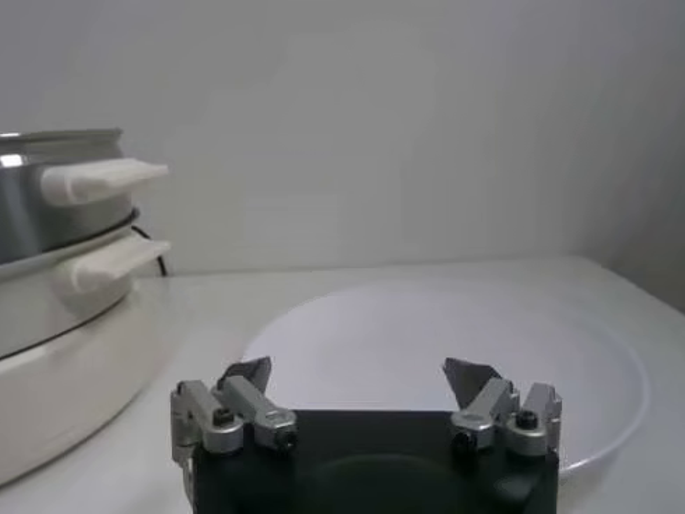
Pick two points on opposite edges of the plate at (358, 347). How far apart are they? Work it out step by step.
True size ≈ 30.1 cm
Opposite edges: (283, 315), (647, 405)
Size in the image = sqrt((647 - 283)^2 + (405 - 315)^2) = 375 px
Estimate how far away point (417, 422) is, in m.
0.156
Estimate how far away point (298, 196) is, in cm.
64.5
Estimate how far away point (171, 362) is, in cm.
44.7
